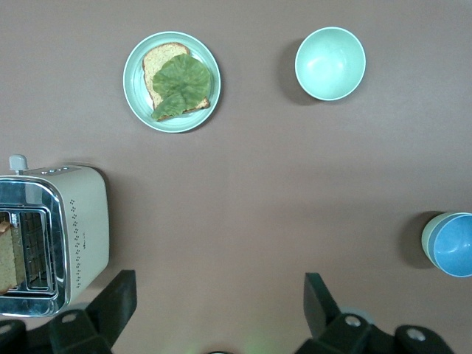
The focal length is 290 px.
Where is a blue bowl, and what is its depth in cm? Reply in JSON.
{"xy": [446, 240], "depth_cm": 62.6}
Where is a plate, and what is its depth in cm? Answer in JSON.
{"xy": [138, 99], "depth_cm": 59.5}
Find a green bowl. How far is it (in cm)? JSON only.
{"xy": [330, 59], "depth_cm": 58.0}
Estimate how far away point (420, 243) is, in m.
0.654
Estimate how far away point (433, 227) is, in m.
0.606
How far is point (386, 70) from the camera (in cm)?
59.4
